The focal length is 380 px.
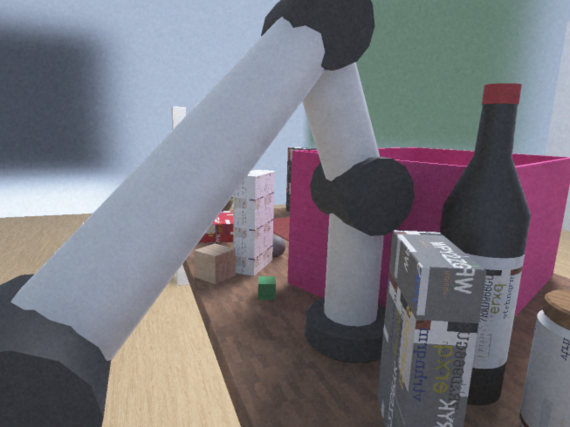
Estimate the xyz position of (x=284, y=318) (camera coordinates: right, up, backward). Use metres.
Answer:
(-0.001, -0.144, -0.530)

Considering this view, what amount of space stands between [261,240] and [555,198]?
1.593 ft

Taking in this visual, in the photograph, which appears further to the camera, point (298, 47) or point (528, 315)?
point (528, 315)

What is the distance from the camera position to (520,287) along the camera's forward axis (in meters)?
0.543

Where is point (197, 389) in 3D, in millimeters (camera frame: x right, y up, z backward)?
(-374, -752, -1658)

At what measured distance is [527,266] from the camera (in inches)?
21.72

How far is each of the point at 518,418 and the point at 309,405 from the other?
194mm

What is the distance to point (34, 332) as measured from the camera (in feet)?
0.585

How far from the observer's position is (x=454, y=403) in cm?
27.3

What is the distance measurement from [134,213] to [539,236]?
58.7 centimetres

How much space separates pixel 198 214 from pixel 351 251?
8.79 inches

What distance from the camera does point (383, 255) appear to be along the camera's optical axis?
0.505m

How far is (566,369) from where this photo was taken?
297 mm

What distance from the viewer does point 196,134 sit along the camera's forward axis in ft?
0.858

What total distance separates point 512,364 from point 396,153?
0.477m

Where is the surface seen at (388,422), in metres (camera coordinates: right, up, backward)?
(0.088, -0.179, -0.331)

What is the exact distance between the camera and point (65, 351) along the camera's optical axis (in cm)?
17.7

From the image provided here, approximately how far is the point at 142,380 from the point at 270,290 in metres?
1.415

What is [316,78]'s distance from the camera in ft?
1.148
